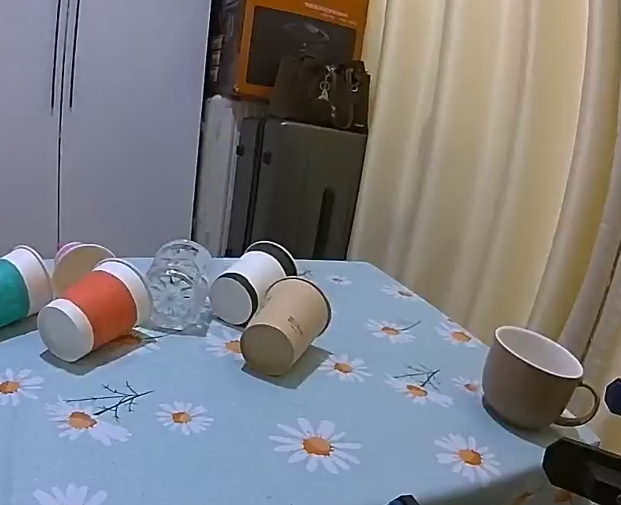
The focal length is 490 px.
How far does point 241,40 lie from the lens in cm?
146.8

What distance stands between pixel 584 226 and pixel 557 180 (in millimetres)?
133

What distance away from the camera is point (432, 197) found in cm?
134.2

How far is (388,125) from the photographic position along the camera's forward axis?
144.6cm

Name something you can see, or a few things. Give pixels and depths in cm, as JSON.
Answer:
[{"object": "table", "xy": [107, 472], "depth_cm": 26.3}]

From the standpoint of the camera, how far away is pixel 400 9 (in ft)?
4.46

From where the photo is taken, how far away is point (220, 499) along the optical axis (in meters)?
0.27

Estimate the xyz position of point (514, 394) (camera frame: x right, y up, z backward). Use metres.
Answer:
(0.194, -0.116, -0.413)

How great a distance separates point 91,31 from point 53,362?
1.49 m

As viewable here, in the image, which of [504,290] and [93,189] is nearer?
[504,290]

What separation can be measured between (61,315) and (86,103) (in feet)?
4.64

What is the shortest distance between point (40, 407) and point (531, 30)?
47.99 inches

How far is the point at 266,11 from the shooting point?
1448mm

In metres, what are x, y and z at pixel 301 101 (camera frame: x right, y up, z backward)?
(-0.009, 0.452, -1.429)

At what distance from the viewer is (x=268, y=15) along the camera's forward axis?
57.24 inches

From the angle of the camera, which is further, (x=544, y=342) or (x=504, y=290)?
(x=504, y=290)

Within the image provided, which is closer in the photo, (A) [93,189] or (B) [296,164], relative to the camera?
(B) [296,164]

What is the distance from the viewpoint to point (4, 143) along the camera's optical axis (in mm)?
1422
